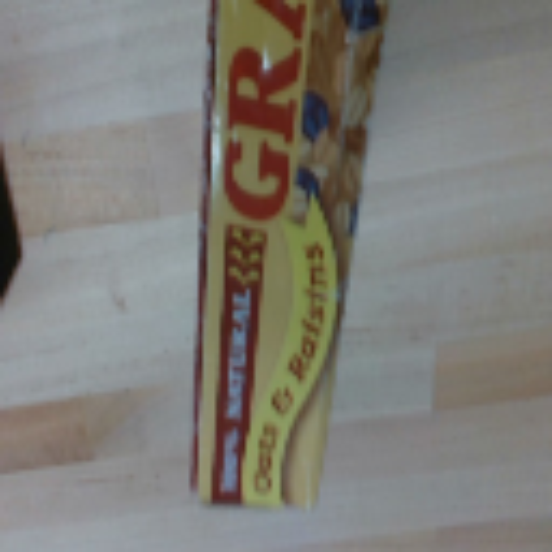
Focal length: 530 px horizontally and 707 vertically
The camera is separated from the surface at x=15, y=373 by 0.29 meters.
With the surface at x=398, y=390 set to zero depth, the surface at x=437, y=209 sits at -0.04 meters.
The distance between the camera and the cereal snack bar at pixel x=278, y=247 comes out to 0.13 meters.
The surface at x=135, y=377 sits 0.29 meters from the camera.
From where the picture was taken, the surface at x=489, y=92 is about 0.24 meters away.
